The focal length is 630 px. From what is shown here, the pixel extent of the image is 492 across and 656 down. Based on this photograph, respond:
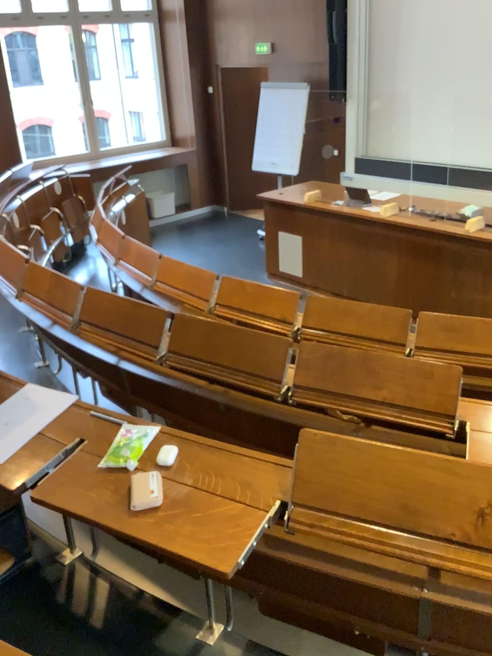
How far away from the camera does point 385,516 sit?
1.31 m

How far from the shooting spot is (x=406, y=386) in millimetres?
2078

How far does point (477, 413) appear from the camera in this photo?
2.01m

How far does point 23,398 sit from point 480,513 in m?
1.33

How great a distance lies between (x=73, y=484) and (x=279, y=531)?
512 millimetres

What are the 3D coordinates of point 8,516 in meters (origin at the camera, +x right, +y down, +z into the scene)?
(-0.76, 0.60, 2.06)

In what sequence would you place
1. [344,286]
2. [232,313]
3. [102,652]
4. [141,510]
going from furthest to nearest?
[232,313], [344,286], [102,652], [141,510]

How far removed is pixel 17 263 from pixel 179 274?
0.92 metres

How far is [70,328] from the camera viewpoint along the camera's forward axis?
311 cm

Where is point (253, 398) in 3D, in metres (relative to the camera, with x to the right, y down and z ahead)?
(0.03, 0.27, 2.45)

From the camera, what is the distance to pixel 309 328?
310cm

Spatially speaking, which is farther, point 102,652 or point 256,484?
point 102,652

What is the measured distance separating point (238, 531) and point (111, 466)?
0.40m

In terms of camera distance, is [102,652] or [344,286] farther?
[344,286]

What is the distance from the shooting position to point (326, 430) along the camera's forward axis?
2161mm

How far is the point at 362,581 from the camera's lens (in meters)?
1.52

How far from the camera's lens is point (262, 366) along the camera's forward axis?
233 centimetres

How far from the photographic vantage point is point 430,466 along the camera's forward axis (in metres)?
1.27

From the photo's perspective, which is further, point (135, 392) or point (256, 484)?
point (135, 392)

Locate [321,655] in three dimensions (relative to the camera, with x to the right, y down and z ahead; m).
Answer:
(0.26, 1.12, 2.19)

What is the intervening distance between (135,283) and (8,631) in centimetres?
262

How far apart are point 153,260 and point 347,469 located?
289 centimetres

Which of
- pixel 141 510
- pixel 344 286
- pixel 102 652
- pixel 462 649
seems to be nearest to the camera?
pixel 141 510
